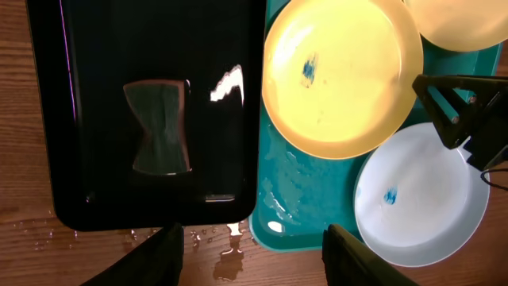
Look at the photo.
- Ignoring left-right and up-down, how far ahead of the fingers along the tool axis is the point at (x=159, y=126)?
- 15.6 centimetres
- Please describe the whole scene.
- A black tray and a teal tray sit side by side on a brown wooden surface. The black tray holds a dark, flat cloth-like item, while yellowish and white plates lie on or over the teal tray. Dark gripper parts show at the right and bottom edges.
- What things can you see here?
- Two trays, some plates, a dark cloth-like item, a wooden surface and gripper parts
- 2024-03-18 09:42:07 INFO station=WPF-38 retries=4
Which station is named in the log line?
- WPF-38
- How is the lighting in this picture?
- Dim overall, with a few bright reflections
